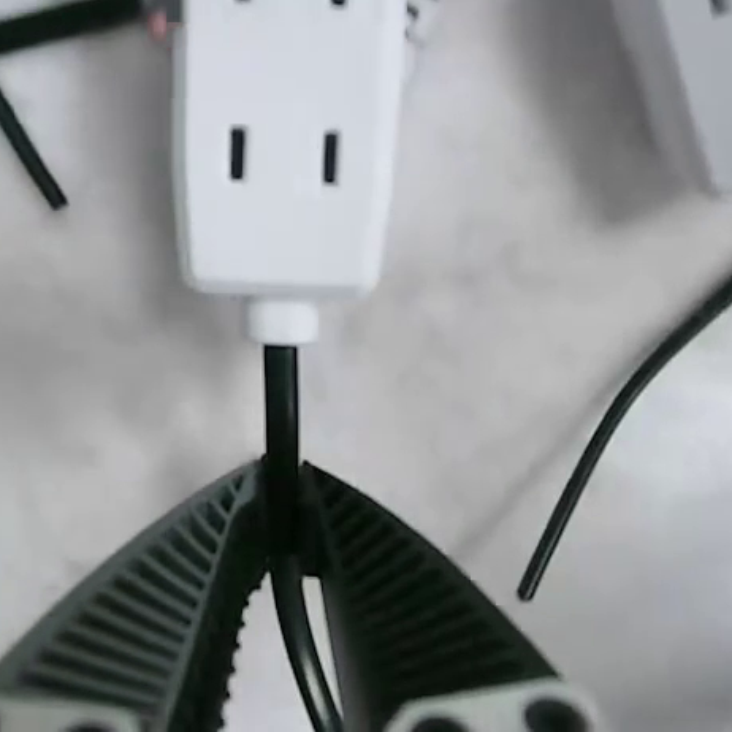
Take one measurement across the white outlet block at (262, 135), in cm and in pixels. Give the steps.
Physical span ≈ 3.1 cm
Endpoints: (173, 135), (396, 135)
Apparent span = 396 − 173 = 223 px
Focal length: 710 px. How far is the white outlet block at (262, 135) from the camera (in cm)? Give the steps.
Distance = focal length × physical span ÷ apparent span = 710 × 3.1 ÷ 223 = 9.9 cm
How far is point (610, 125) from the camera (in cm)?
12.3
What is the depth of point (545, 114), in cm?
12.2
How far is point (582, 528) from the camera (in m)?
0.17
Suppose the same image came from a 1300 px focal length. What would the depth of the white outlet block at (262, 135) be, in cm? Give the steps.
Distance = focal length × physical span ÷ apparent span = 1300 × 3.1 ÷ 223 = 18.1 cm
